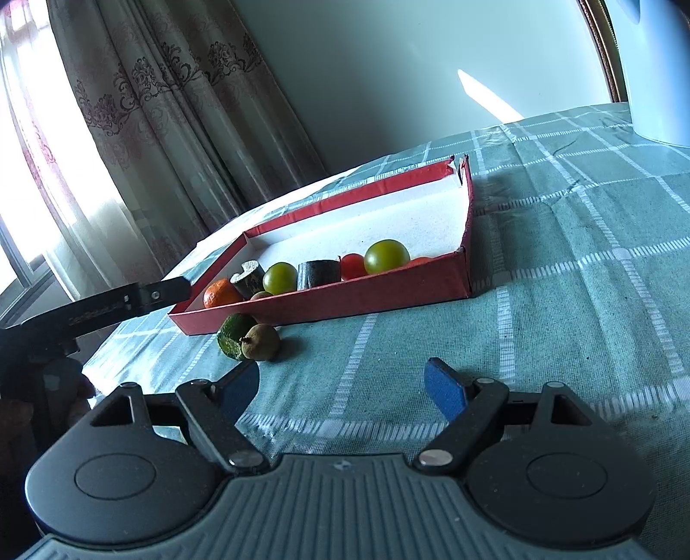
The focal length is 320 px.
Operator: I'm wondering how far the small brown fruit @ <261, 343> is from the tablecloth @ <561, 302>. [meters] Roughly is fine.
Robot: About 0.20 m
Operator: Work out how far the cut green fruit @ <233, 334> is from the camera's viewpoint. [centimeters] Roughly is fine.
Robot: About 25 cm
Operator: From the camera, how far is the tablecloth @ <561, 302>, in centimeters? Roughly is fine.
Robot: About 15 cm
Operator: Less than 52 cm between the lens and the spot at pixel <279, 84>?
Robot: No
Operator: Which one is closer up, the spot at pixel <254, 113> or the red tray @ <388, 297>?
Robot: The red tray @ <388, 297>
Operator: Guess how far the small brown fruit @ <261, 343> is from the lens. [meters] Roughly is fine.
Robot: About 0.23 m
